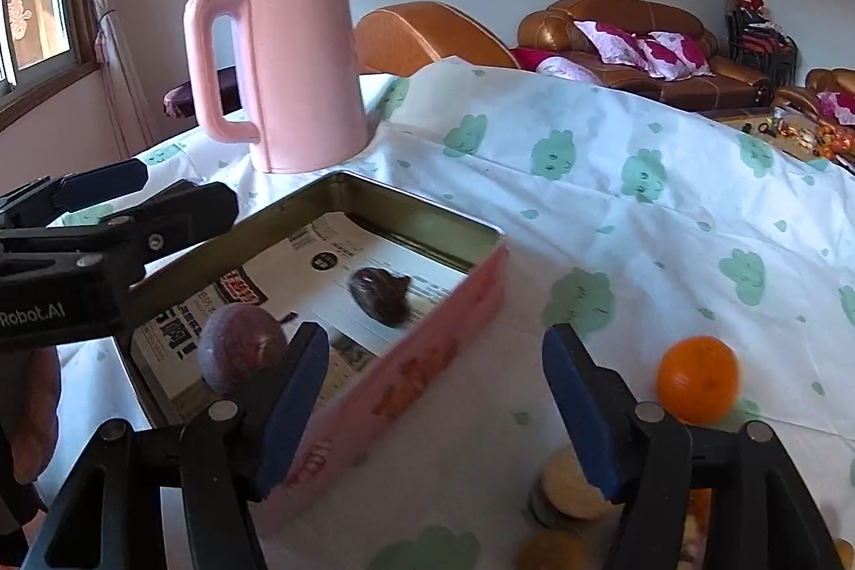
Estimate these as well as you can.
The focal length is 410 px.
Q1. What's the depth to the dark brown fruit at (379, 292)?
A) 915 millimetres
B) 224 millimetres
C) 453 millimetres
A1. B)

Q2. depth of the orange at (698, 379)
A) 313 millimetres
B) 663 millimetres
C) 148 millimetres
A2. C)

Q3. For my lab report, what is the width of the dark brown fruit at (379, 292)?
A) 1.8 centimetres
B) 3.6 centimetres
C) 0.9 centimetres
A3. B)

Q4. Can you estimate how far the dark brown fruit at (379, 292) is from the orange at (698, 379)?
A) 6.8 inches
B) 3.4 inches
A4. A)

